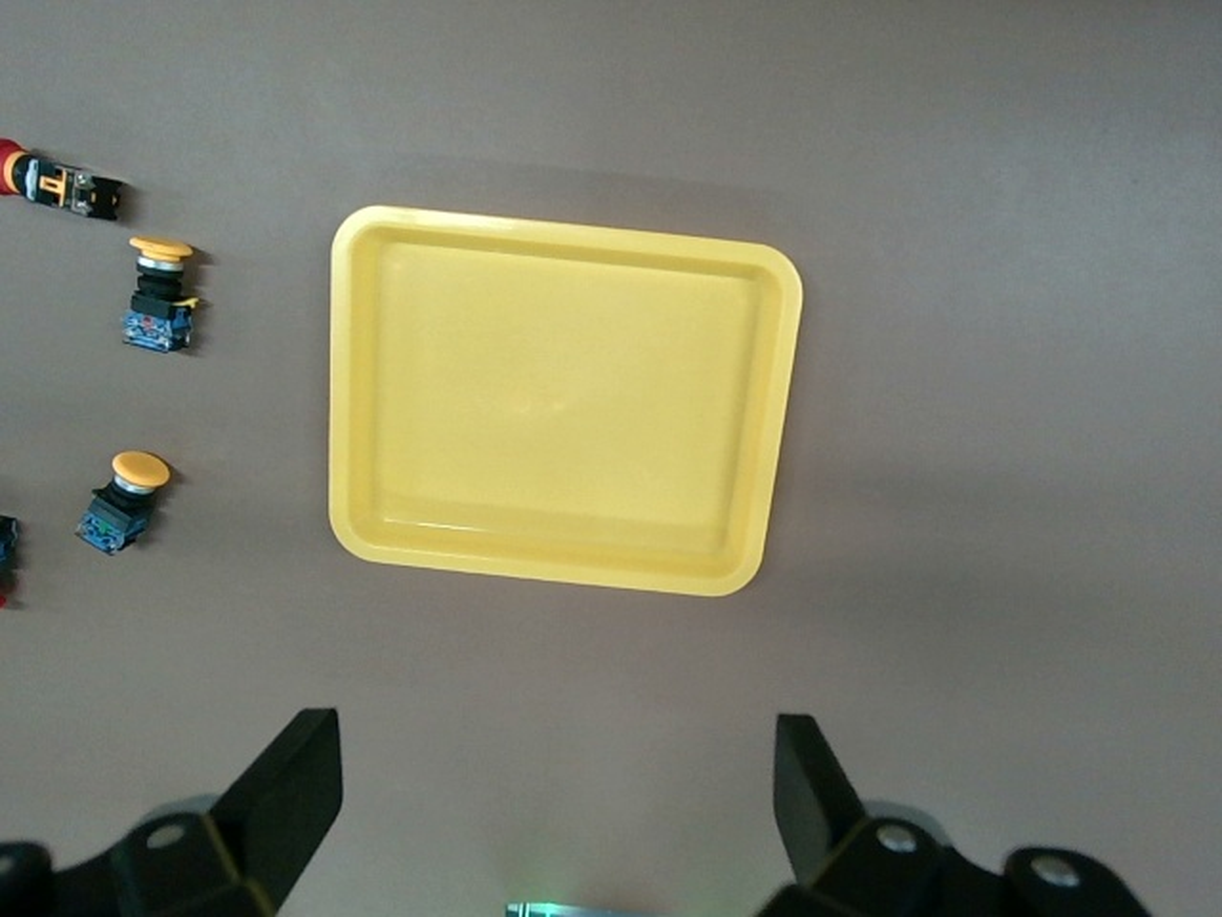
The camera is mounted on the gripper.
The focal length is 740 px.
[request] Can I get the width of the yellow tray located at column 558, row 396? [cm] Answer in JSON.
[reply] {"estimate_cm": 33.3}
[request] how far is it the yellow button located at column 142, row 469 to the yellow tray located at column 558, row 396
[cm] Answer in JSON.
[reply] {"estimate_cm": 32.8}
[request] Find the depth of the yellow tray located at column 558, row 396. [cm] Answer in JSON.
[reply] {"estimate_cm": 56.6}
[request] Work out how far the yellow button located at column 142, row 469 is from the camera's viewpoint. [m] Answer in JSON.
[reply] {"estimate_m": 0.568}
